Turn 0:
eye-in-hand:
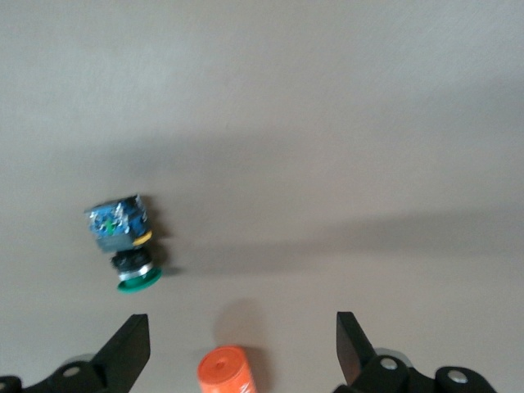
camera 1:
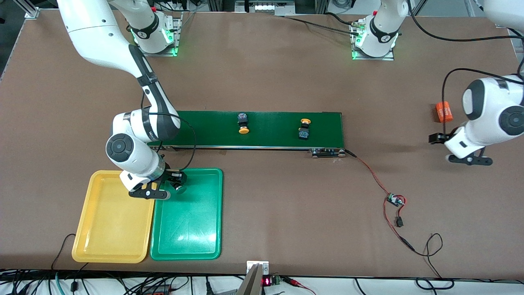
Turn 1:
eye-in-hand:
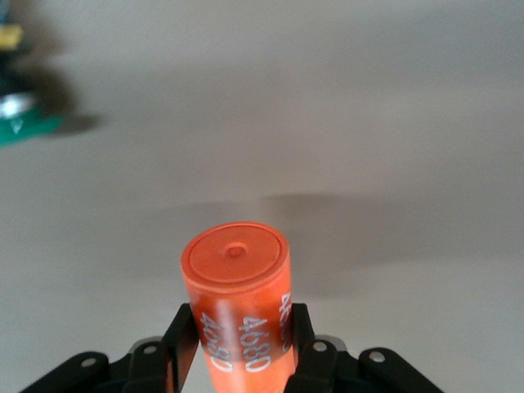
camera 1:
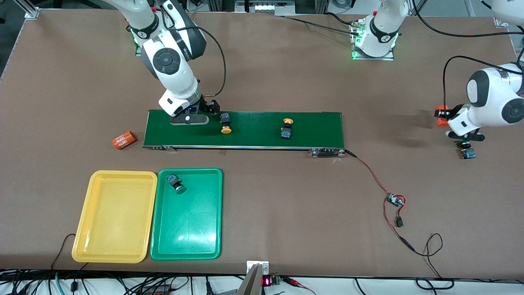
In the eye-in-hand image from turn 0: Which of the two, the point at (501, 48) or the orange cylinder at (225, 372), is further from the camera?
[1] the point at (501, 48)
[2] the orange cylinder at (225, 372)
2
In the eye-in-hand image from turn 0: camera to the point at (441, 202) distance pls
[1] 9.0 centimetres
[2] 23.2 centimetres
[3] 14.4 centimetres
2
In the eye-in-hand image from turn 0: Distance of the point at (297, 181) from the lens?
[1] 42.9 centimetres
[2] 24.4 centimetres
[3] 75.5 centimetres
2
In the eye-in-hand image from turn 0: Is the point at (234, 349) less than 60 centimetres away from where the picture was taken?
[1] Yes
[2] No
1
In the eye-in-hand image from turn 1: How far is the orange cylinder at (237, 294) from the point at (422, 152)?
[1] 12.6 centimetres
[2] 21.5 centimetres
1
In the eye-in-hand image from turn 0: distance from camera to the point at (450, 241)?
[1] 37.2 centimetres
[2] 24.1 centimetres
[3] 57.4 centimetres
2
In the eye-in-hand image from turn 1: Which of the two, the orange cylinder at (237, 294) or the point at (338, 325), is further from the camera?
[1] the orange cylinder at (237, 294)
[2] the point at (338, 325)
2
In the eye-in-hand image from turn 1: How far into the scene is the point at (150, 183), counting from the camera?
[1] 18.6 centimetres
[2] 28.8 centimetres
1
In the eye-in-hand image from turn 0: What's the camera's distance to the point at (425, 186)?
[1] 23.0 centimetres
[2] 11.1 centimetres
1
